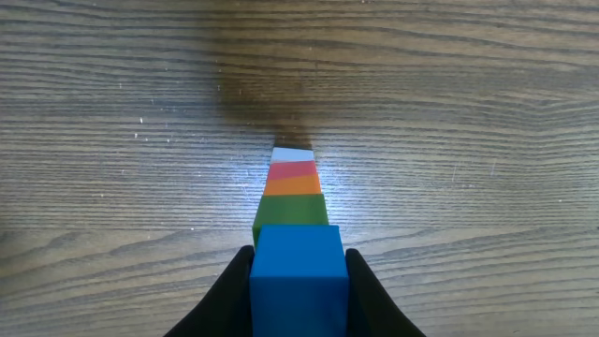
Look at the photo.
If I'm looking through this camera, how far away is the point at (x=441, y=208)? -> 217 mm
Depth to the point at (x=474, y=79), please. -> 189 mm
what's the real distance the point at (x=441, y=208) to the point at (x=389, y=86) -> 95 mm
